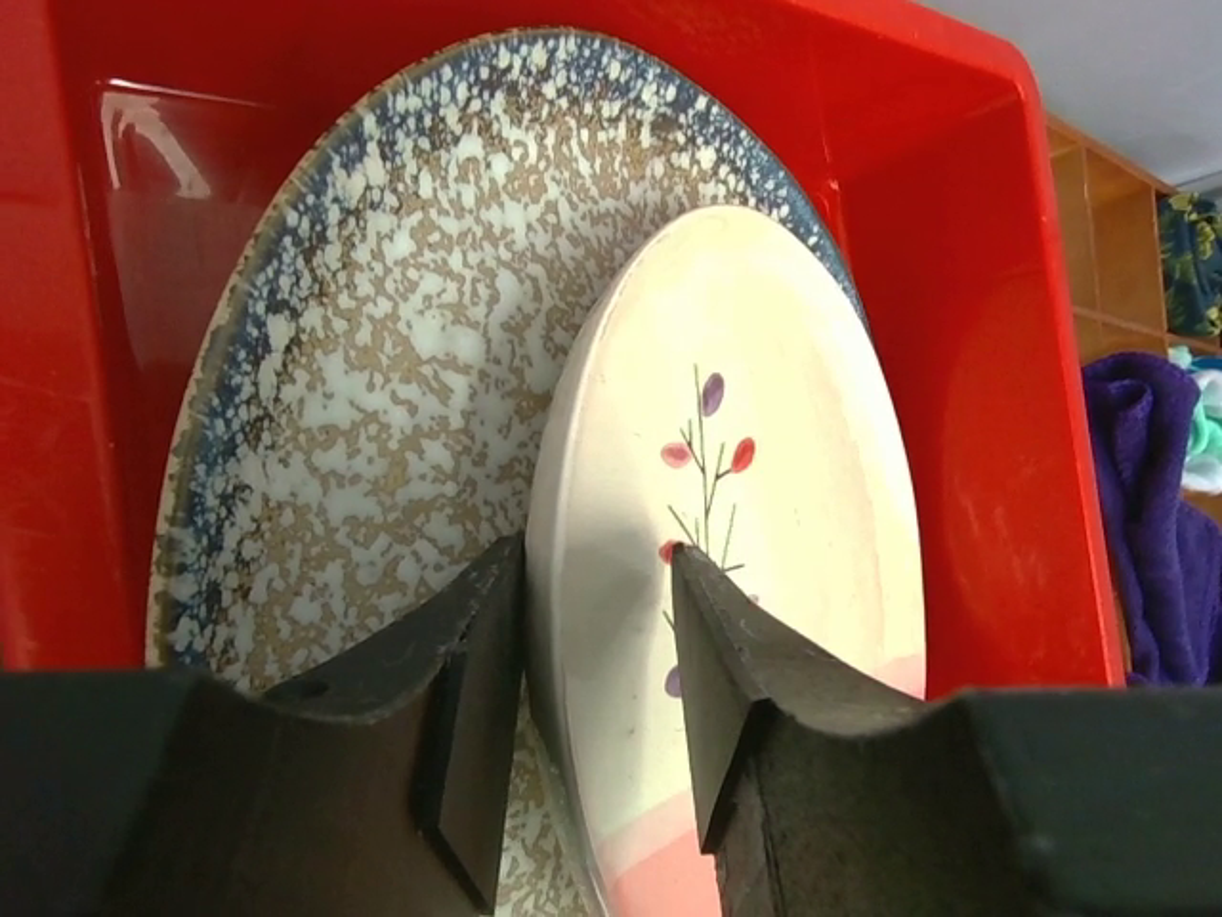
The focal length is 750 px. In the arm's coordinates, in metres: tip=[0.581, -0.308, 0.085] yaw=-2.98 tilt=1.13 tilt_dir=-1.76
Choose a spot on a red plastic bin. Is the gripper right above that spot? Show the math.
Red plastic bin: at (159, 119)
Spot straight below the gripper: (603, 561)
Gap right in the image: about -0.081 m
Gap up in the image: about 0.095 m
Image right, in the arm's axes = (cos(yaw), sin(yaw)) = (cos(-2.98), sin(-2.98)) = (-0.987, -0.161)
Image up, in the arm's axes = (-sin(yaw), cos(yaw)) = (0.161, -0.987)
Move = gap right * image right + gap up * image up = -0.081 * (-0.987, -0.161) + 0.095 * (0.161, -0.987) = (0.095, -0.081) m
New position = tip + move = (0.581, -0.308) + (0.095, -0.081) = (0.676, -0.389) m
Length of the move = sqrt(0.095^2 + (-0.081)^2) = 0.125 m
Lined up (within 0.02 m)? 0.125 >= 0.02, so no
